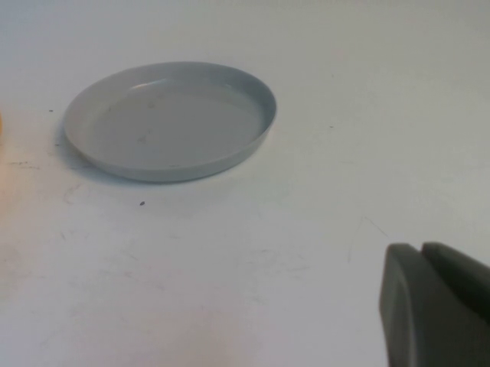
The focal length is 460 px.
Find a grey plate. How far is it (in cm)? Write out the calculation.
Pixel: (169, 118)
Endpoints: (62, 131), (275, 113)
Span in pixels = √((275 - 62)² + (131 - 113)²) = 214 px
Physical span ≈ 18.3 cm
Depth = focal length · physical span / span in pixels = 460 · 18.3 / 214 = 39.3 cm
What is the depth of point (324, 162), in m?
0.38
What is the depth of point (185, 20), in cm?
61.5
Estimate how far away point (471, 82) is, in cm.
48.9
